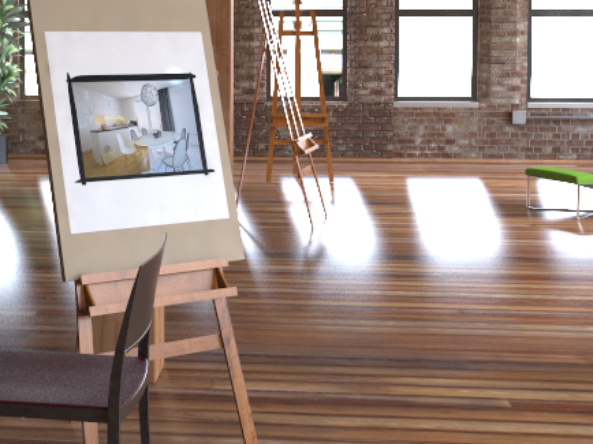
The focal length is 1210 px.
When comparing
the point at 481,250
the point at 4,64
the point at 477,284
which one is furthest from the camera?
the point at 4,64

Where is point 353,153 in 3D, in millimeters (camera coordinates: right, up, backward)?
(647, 791, -14065)

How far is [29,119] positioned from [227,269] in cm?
735

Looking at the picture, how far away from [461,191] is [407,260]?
3.63 meters

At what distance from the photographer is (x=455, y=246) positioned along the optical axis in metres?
8.38

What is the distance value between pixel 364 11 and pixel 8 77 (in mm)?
4116

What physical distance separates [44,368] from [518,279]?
510 cm

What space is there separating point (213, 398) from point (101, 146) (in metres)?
1.33

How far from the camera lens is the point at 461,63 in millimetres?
14055

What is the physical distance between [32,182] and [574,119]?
6.19 m

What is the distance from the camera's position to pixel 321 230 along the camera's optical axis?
9.00 metres

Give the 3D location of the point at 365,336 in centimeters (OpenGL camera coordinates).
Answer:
(32, -53, -584)

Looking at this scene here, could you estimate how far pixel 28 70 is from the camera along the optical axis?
46.4 feet

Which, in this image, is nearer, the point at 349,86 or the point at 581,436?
the point at 581,436

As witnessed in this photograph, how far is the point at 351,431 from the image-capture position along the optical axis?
4.46m

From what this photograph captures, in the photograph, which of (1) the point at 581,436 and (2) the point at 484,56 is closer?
(1) the point at 581,436

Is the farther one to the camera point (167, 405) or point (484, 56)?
point (484, 56)

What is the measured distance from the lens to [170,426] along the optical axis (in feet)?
14.6

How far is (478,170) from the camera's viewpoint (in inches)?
522

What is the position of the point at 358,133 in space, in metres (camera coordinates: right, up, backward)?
(0.71, 1.02, -14.03)

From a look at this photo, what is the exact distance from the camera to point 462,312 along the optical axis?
252 inches

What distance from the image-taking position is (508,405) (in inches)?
190

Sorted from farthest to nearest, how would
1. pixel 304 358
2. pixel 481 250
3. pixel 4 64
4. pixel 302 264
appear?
pixel 4 64
pixel 481 250
pixel 302 264
pixel 304 358
